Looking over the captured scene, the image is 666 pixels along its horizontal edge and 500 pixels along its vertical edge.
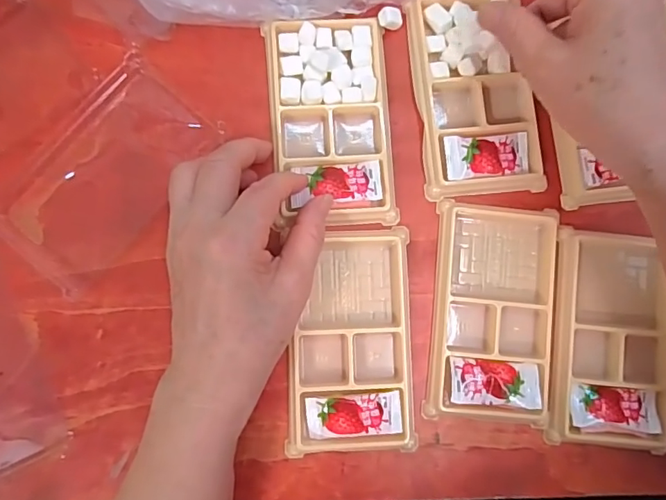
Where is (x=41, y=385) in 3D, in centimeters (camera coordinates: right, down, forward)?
(-17.6, 8.2, 29.9)

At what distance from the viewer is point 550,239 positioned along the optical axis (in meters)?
0.317

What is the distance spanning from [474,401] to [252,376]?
0.460 ft

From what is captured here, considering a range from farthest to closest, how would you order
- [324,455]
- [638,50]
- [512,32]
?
1. [324,455]
2. [512,32]
3. [638,50]

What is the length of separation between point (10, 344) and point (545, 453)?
34.1 centimetres

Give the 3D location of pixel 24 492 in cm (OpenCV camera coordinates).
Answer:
(-18.1, 14.3, 29.1)

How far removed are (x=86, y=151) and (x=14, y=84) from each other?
60mm

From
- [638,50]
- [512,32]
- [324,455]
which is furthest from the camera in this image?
[324,455]

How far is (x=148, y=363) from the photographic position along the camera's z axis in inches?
12.04

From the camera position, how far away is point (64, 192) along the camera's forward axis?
316 mm

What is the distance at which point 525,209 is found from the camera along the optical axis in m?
0.327

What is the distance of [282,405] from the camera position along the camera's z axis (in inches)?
12.12

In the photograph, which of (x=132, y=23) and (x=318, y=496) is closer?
(x=318, y=496)

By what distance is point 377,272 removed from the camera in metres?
0.319

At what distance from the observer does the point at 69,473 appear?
29.3 centimetres

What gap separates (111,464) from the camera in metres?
0.299

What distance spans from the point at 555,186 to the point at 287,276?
193 millimetres

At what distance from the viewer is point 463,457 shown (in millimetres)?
312

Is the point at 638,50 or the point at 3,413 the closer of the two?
the point at 638,50

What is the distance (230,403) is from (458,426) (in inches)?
5.85

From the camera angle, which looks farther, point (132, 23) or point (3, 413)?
point (132, 23)

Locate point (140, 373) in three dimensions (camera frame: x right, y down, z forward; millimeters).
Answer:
(-118, 76, 304)

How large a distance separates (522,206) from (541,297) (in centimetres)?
6.0
